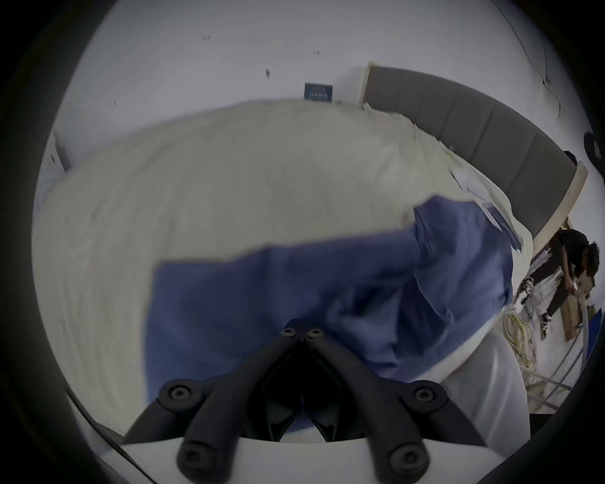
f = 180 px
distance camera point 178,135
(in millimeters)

approximately 356 mm

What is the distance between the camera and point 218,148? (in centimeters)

approximately 29.0 cm

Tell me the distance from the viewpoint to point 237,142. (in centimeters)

approximately 30.9 cm

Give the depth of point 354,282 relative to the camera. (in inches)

approximately 5.6 in

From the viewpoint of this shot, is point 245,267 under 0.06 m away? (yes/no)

no

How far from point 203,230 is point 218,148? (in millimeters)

approximately 214 mm

